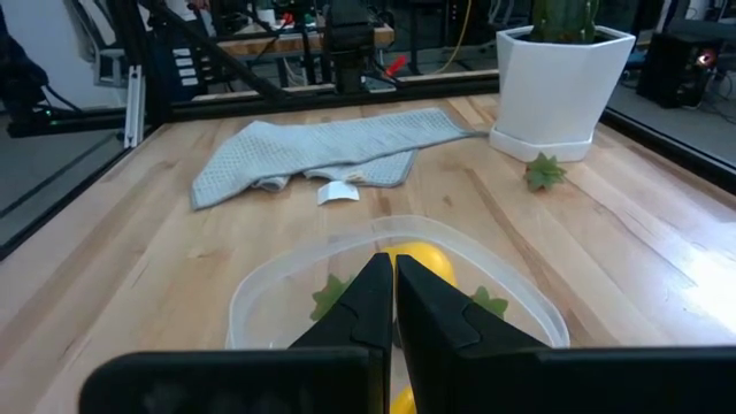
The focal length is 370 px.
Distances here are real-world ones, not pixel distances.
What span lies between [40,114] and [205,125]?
1.077 ft

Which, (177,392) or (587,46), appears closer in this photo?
(177,392)

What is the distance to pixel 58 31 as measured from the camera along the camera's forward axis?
2.87 m

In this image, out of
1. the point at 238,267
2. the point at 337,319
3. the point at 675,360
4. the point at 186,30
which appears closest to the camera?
the point at 675,360

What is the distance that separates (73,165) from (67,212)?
0.535 feet

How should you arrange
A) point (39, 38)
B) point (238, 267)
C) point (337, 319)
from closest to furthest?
1. point (337, 319)
2. point (238, 267)
3. point (39, 38)

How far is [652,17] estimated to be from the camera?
3398 mm

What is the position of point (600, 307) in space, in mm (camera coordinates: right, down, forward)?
(168, 73, 267)

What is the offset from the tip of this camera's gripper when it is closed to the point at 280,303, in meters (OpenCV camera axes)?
(-0.077, 0.057, 0.182)

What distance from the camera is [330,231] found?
36.9 cm

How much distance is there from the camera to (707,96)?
118.76 inches

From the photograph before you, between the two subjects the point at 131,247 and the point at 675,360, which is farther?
the point at 131,247

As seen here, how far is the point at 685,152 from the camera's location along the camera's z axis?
1.387 ft

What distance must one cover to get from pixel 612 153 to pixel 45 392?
594mm

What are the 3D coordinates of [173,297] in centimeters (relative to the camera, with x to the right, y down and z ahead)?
(-15.7, 7.5, 30.4)

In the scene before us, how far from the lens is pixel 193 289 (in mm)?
311

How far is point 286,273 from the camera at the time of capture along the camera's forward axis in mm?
303

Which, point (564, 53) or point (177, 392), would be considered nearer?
point (177, 392)

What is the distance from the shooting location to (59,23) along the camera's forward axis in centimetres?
285.9

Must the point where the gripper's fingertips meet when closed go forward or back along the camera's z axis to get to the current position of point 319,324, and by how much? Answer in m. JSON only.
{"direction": "back", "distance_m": 0.042}

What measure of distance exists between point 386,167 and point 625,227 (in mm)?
258

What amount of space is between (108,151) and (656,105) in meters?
3.87

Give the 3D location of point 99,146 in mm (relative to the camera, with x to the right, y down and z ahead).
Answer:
(-439, -97, 612)

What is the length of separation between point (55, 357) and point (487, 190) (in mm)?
402

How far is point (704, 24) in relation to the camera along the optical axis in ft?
10.16

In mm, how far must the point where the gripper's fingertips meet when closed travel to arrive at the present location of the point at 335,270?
216

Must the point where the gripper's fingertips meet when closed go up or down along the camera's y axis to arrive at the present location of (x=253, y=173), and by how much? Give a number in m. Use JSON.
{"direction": "up", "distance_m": 0.058}
